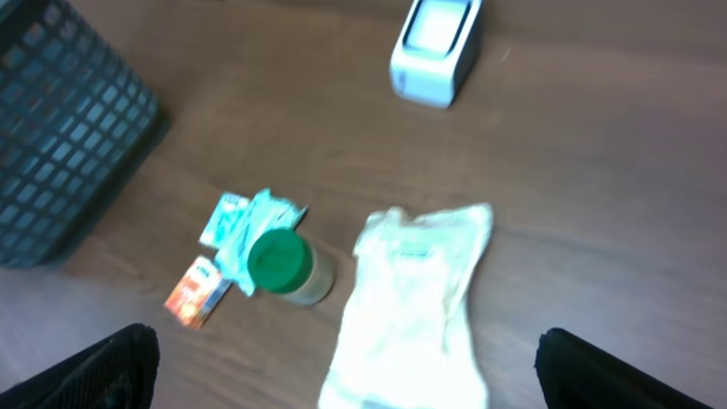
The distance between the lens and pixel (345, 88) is 584 millimetres.
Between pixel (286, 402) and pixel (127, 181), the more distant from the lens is pixel (127, 181).
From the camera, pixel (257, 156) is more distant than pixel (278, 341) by 139 millimetres.
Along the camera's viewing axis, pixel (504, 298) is 385 millimetres out.
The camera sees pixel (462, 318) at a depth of 362 millimetres.
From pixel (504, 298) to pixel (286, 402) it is 254 millimetres.
